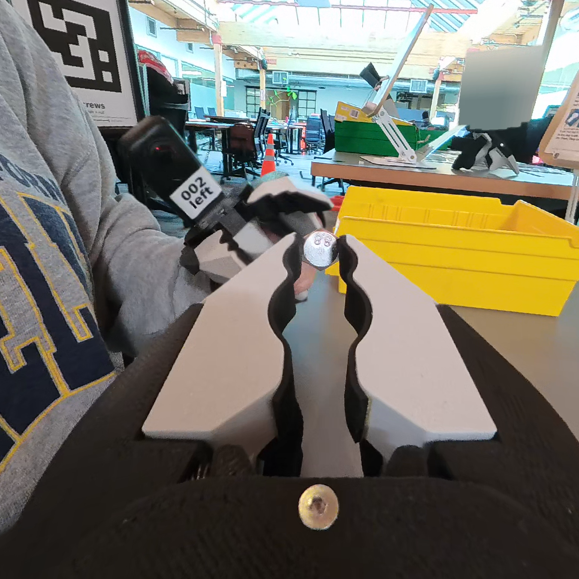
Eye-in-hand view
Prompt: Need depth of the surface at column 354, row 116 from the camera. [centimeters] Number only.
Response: 113.5

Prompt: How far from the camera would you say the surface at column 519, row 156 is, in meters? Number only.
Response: 1.913

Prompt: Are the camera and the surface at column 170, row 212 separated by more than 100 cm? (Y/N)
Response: Y

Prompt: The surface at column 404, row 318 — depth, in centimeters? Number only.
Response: 8.9

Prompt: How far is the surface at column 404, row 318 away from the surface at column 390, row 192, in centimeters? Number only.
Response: 51.0

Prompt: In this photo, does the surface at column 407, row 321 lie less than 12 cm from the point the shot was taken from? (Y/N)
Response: Y

